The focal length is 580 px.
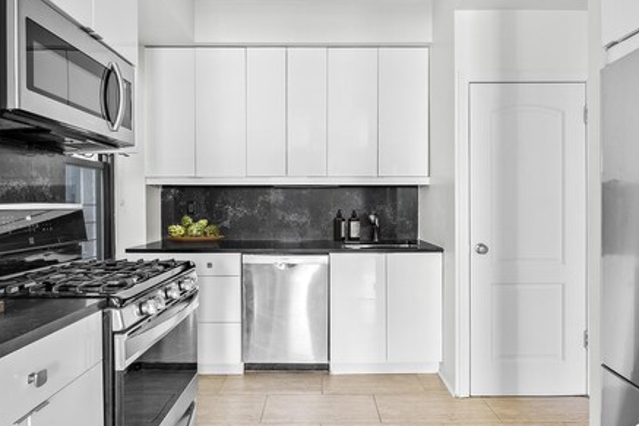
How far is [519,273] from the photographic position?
3614 mm

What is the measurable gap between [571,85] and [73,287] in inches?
121

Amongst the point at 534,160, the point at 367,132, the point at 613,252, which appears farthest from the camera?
the point at 367,132

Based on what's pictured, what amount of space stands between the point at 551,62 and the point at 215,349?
2.85m

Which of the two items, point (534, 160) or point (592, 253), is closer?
point (592, 253)

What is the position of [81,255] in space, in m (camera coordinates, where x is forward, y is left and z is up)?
(2.94, 1.22, -0.22)

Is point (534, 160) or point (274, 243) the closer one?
point (534, 160)

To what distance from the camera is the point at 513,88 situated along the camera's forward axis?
360 centimetres

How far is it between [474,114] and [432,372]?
1.77 m

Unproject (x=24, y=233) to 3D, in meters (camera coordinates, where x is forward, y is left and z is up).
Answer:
(2.36, 1.21, -0.08)

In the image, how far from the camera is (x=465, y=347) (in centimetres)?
359

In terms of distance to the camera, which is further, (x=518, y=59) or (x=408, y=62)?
(x=408, y=62)

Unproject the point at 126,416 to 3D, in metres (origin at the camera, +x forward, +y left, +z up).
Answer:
(1.86, 0.62, -0.66)

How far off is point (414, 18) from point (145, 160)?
2183 millimetres

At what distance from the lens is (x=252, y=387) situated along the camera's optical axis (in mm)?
3707

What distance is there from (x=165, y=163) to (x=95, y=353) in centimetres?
263

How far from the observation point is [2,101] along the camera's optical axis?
1.66 m

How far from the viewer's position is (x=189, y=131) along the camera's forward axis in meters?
4.22

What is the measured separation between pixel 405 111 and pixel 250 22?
1282 millimetres

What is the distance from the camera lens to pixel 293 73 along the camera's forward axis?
4.23 meters

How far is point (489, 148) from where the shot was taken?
3.59 metres

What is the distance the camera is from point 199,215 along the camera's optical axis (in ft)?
15.0

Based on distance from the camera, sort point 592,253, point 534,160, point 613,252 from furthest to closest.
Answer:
1. point 534,160
2. point 592,253
3. point 613,252
